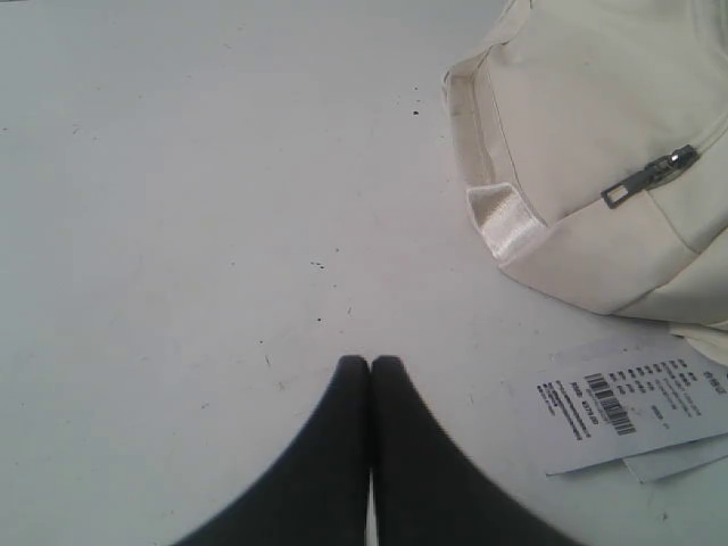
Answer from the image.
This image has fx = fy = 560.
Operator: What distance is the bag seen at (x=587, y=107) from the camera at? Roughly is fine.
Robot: About 29cm
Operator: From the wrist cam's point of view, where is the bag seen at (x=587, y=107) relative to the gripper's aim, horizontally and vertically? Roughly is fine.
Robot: Right 11cm, up 4cm
